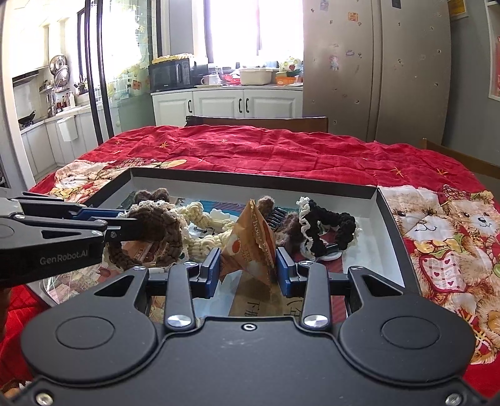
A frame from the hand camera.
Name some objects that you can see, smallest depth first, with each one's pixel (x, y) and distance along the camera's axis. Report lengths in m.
1. black crochet scrunchie: [346, 223]; 0.191 m
2. wooden chair: [308, 125]; 0.631 m
3. silver refrigerator: [379, 70]; 0.985 m
4. white plastic container: [252, 76]; 1.655 m
5. black microwave: [167, 75]; 1.761 m
6. white mug: [211, 79]; 1.769 m
7. white plastic container: [67, 126]; 2.042 m

